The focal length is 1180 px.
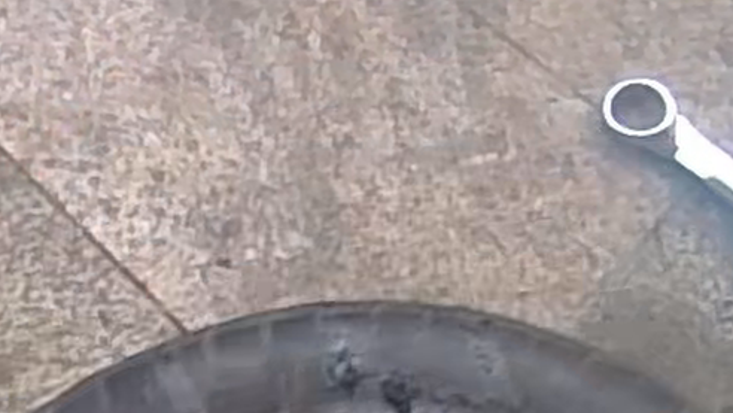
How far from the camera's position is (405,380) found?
1.281ft

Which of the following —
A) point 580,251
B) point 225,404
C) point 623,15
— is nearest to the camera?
point 225,404

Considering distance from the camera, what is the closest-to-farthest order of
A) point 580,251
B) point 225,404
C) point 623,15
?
point 225,404 < point 580,251 < point 623,15

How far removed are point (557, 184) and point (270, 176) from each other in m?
0.13

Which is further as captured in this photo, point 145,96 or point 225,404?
point 145,96

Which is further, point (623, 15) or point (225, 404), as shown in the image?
point (623, 15)

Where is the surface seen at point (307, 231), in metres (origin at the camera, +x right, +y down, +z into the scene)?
(-0.025, 0.011, 0.517)

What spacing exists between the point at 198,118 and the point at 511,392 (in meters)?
0.22

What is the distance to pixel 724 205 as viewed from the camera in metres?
0.51

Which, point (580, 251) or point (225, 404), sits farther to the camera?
point (580, 251)

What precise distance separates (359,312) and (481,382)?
0.155ft

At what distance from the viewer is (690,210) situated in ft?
1.67

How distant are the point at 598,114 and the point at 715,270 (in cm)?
8.8

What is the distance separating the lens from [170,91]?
551 mm

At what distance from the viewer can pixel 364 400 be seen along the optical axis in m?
0.39

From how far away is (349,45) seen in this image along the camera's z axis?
55.7cm

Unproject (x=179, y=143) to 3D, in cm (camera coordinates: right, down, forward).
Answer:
(-8.4, -2.8, 54.0)

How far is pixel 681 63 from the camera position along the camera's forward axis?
1.780ft

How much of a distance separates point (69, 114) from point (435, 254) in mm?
182

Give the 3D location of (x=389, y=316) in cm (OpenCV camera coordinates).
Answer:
(0.8, 3.7, 40.1)

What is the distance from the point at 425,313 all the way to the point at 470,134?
150 millimetres

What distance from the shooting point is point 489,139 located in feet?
1.74

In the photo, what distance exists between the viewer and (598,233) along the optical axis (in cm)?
50.8
